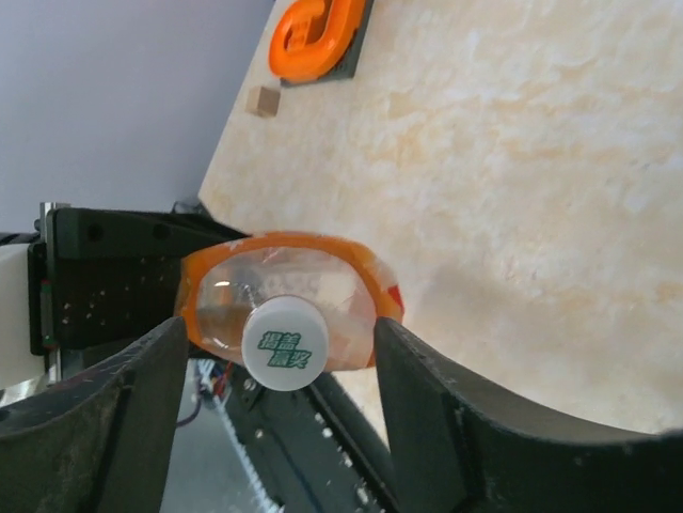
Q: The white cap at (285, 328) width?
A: around 29 millimeters
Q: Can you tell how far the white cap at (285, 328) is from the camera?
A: around 153 millimeters
